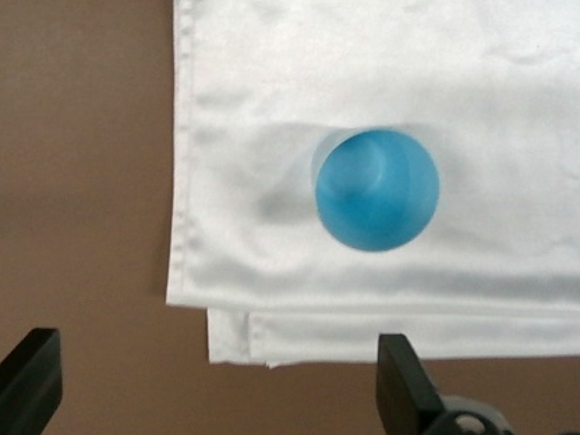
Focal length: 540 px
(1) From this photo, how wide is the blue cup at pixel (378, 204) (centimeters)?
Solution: 7.7
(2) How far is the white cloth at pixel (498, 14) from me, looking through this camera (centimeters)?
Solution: 38.9
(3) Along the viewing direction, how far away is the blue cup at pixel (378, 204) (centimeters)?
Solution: 32.8
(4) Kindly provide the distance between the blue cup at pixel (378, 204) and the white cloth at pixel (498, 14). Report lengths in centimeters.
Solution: 17.7
